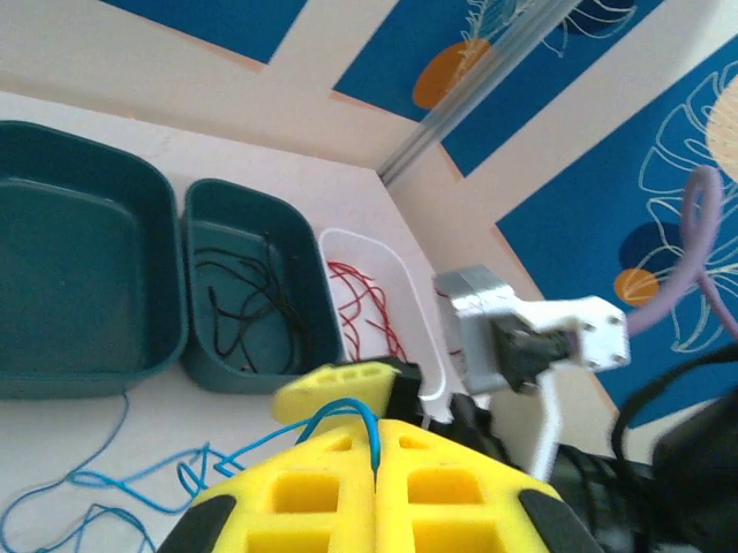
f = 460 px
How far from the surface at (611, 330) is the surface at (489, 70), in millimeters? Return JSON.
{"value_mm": 801}

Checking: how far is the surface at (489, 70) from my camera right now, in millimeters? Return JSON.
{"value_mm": 831}

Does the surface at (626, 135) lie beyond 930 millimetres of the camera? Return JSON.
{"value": false}

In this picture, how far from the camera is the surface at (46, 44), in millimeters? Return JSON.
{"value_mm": 467}

